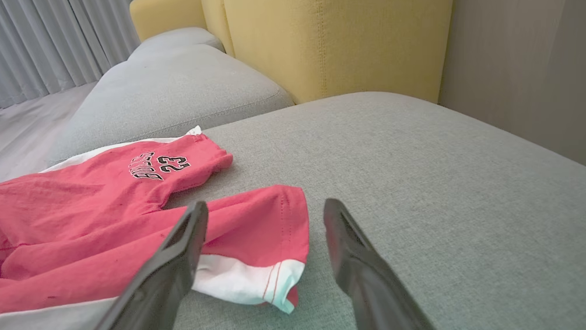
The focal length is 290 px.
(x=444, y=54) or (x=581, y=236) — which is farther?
(x=444, y=54)

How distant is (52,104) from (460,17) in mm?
3151

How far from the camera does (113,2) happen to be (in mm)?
2864

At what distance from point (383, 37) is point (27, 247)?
2.019 ft

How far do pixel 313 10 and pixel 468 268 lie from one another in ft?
1.656

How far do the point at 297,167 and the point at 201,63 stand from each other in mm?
769

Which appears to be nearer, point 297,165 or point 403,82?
point 297,165

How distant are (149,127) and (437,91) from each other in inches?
24.81

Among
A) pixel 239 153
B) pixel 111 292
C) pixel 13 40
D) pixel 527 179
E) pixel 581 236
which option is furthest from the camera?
pixel 13 40

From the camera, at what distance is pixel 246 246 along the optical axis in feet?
0.570

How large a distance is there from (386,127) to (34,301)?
13.74 inches

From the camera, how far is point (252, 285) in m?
0.155

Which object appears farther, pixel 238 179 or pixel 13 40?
pixel 13 40

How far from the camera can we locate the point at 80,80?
3.020 m

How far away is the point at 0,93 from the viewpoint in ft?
9.054

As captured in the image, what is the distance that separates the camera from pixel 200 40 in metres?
1.641

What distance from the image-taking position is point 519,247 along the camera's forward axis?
194 millimetres

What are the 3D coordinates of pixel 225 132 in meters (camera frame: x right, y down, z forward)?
(-0.094, -0.046, 0.401)

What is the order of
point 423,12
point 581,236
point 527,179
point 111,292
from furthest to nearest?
point 423,12 > point 527,179 > point 581,236 > point 111,292

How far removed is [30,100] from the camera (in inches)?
111.13

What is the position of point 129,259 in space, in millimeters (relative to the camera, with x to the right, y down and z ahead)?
(-95, 55, 155)

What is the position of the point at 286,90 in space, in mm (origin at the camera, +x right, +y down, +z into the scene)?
(-18, -187, 743)

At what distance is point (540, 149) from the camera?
0.302 m
